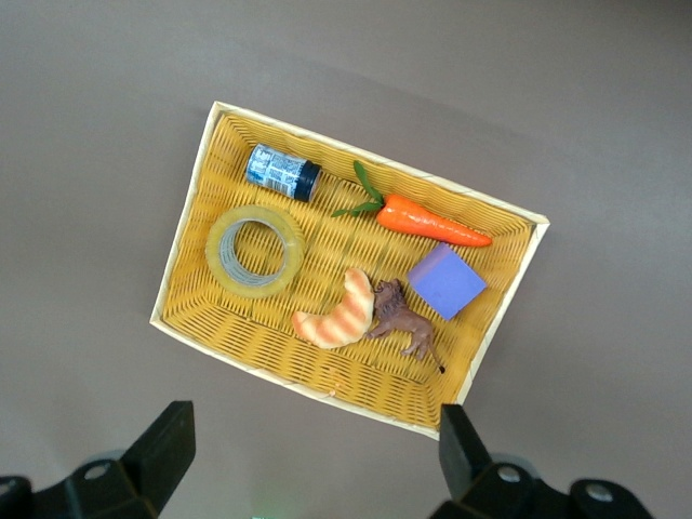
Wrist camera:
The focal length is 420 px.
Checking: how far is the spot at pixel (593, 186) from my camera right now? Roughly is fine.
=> ~502 millimeters.
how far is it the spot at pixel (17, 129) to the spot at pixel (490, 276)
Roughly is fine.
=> ~630 millimeters.
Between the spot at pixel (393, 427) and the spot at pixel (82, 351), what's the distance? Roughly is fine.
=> ~449 millimeters.
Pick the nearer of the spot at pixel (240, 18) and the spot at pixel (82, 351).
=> The spot at pixel (240, 18).
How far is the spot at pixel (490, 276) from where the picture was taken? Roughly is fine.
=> ~502 millimeters.
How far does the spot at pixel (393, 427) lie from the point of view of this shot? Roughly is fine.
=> ~573 millimeters.
